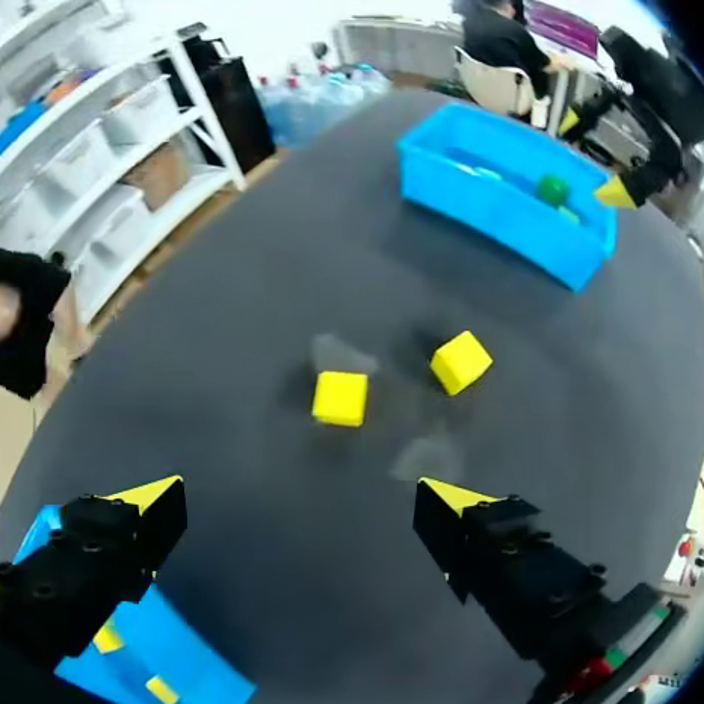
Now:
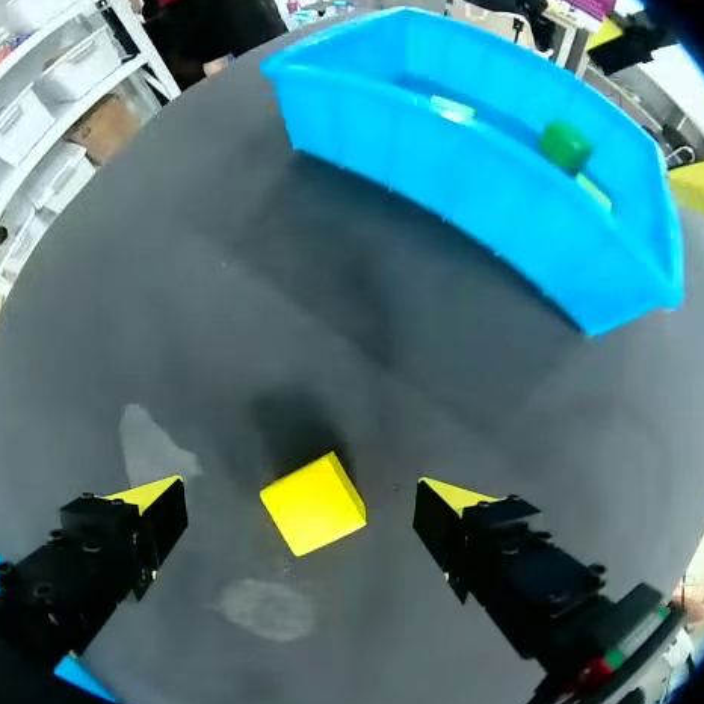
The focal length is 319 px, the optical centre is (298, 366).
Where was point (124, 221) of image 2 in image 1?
[287, 229]
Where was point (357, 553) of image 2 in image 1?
[481, 408]
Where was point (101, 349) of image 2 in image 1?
[288, 304]
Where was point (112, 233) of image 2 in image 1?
[278, 236]
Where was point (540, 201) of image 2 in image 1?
[537, 220]
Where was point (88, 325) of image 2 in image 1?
[271, 290]
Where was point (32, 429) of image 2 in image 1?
[201, 368]
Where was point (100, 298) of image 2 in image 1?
[280, 274]
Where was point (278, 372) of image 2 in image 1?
[422, 310]
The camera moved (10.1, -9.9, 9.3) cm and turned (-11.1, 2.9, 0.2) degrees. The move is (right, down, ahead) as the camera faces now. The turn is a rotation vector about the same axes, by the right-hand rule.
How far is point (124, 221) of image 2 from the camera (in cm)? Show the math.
Match in image 1: (287, 229)
Lens distortion: too large to triangulate
Depth: about 19.3 cm
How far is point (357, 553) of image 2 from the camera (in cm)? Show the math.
Match in image 1: (481, 408)
Lens distortion: too large to triangulate
Depth: about 12.9 cm
